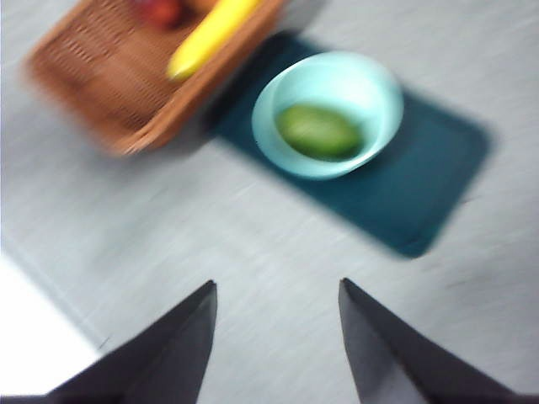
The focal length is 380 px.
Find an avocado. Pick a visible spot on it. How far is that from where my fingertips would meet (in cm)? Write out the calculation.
Where the fingertips would meet: pixel (279, 291), depth ≈ 12.3 cm
Avocado: pixel (319, 131), depth ≈ 34.6 cm
Forward = object depth − fingertip depth = 34.6 − 12.3 = 22.3 cm
Right of the fingertips ≈ 3.9 cm
Down from the fingertips ≈ -9.3 cm
Straight-line distance = √(forward² + right² + down²) = √(22.3² + 3.9² + (-9.3)²) = 24.5 cm
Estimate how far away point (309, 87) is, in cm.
38.2
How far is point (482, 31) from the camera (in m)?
0.411
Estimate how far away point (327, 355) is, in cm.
33.2
